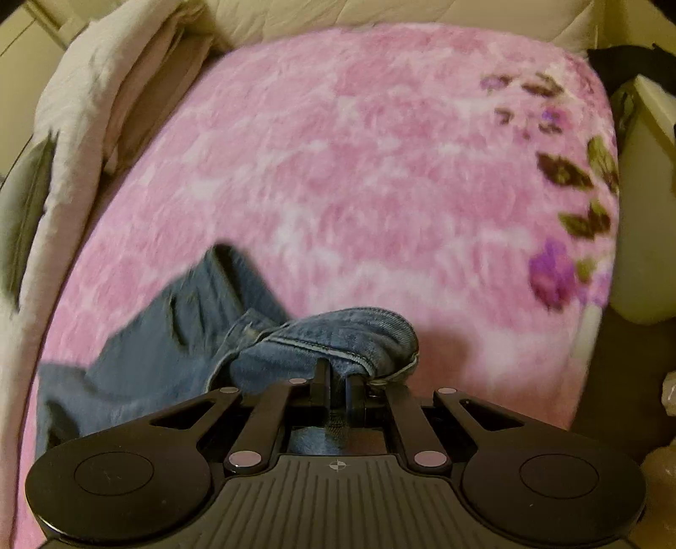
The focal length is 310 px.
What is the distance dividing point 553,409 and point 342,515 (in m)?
0.22

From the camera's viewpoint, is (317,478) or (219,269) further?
(219,269)

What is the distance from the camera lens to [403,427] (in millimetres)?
71

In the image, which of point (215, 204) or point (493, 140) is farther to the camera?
point (215, 204)

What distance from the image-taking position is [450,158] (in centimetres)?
27.9

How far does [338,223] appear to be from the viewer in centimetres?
30.3

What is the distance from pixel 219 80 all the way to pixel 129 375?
611mm

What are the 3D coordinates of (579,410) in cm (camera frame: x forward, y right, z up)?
(17.5, 18.7, -9.1)

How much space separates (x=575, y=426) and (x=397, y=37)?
0.56 meters

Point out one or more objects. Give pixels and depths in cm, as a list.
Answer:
- pink blanket [338,169]: 32.8 cm

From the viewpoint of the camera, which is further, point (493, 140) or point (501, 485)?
point (493, 140)

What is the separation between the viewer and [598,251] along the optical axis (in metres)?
0.20

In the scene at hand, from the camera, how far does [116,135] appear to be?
0.49m

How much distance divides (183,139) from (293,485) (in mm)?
619

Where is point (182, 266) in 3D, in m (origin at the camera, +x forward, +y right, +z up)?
(0.369, -0.201, 0.035)

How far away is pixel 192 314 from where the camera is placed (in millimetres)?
318

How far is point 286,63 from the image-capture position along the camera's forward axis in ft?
1.51

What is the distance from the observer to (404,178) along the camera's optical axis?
0.29m
